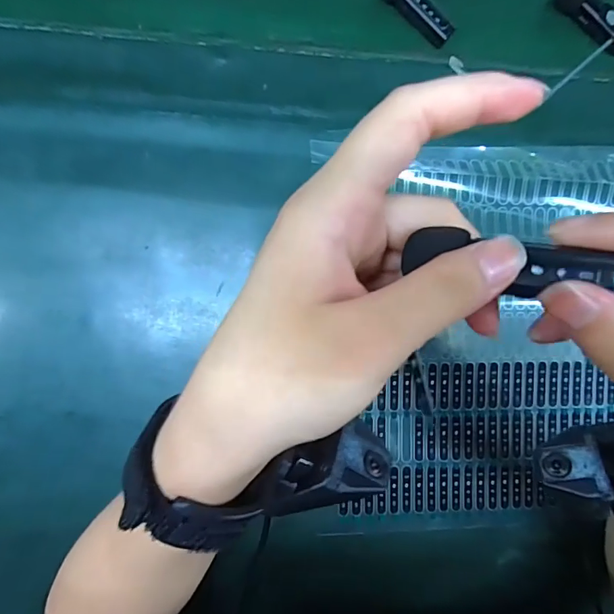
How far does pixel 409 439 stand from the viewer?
0.30m

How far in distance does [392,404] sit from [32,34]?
1.121 ft

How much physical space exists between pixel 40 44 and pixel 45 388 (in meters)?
0.22

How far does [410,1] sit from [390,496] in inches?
13.35

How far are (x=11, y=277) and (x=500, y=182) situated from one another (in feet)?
1.07

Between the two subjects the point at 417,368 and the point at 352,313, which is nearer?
the point at 352,313

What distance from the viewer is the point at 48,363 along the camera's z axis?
0.30 meters

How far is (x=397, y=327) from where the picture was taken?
0.10 m

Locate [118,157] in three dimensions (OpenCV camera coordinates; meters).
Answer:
(-0.120, -0.095, 0.293)

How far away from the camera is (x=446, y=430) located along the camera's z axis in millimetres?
303

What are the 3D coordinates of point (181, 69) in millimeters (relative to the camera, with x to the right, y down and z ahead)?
(-80, -153, 298)

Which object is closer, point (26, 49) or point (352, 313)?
point (352, 313)

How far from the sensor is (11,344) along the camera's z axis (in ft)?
0.96

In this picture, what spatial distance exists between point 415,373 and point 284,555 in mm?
150

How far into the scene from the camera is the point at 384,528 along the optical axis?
0.30m

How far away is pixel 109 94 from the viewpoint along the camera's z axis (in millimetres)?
295

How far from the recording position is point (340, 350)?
0.341 feet

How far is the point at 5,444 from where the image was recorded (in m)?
0.29

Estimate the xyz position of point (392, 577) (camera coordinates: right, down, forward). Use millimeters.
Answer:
(59, 185, 288)

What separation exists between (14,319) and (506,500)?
0.36 m
